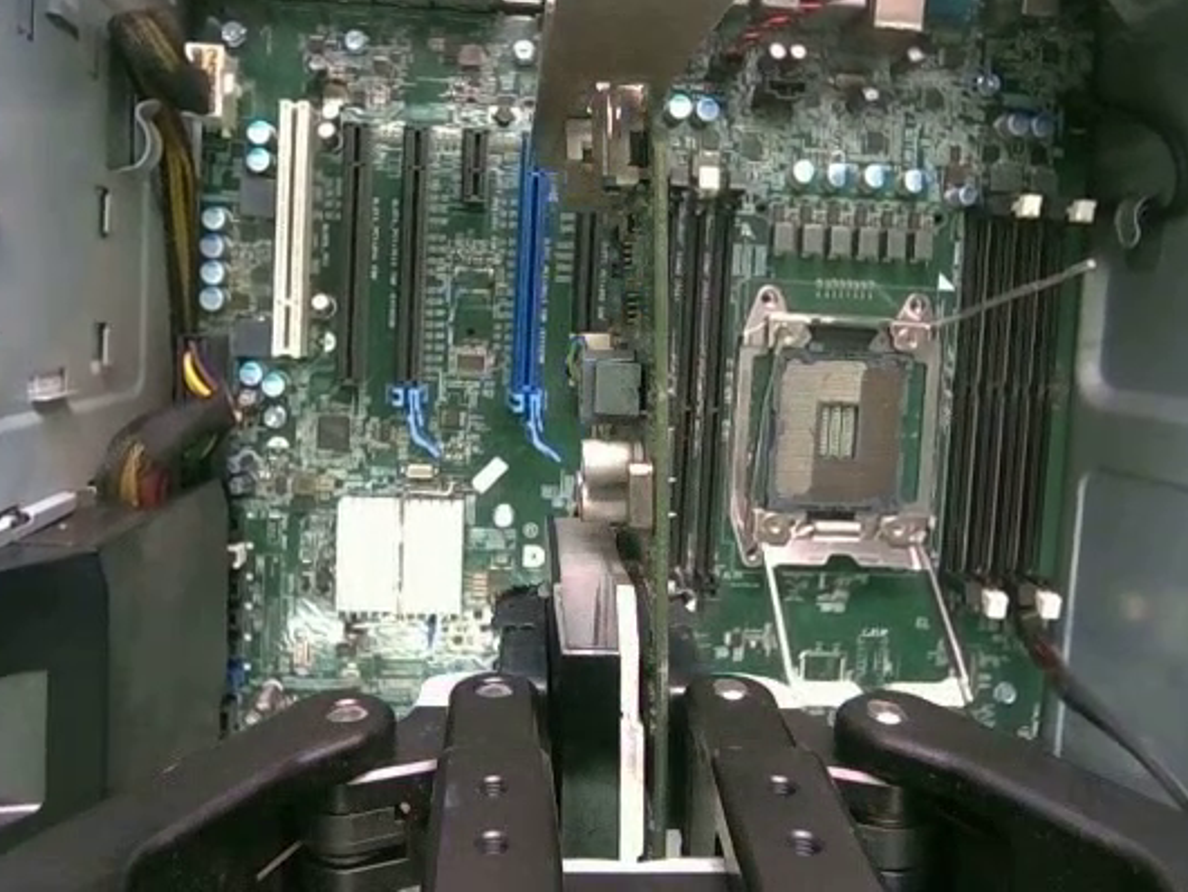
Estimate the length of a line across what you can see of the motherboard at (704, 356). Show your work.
Physical size ≈ 30.8 cm
Edges: (228, 352), (1069, 360)
Apparent size = sqrt((1069 - 228)^2 + (360 - 352)^2) = 841 px
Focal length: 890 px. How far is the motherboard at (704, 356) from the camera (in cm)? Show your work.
Depth = focal length * physical size / apparent size = 890 * 30.8 / 841 = 32.6 cm
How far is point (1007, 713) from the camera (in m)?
0.337
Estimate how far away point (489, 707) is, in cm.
10.3
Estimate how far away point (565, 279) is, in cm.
31.5
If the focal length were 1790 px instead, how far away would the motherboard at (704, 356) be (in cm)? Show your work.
Depth = focal length * physical size / apparent size = 1790 * 30.8 / 841 = 65.6 cm
